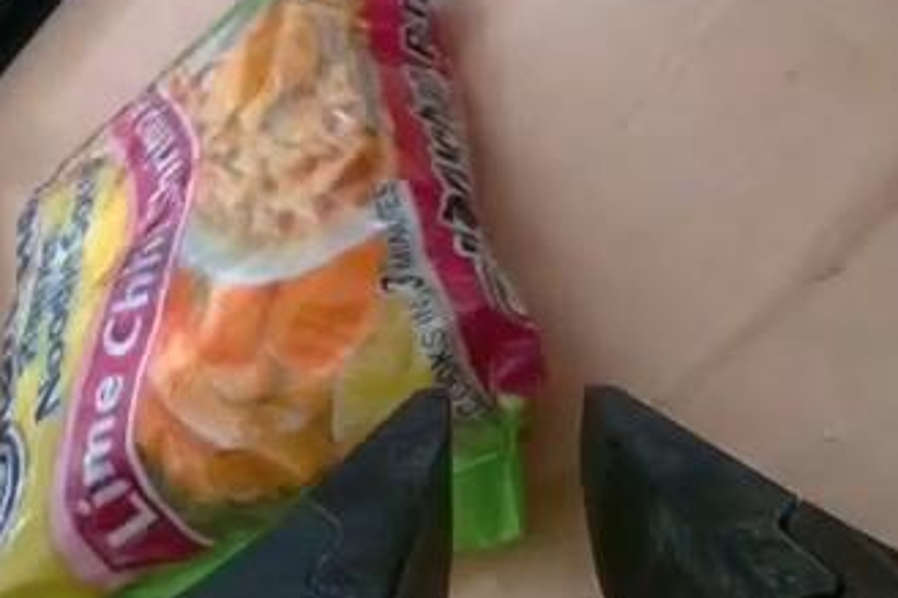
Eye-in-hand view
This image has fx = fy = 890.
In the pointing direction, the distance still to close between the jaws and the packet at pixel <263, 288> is 2 centimeters.
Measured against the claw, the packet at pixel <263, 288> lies left.
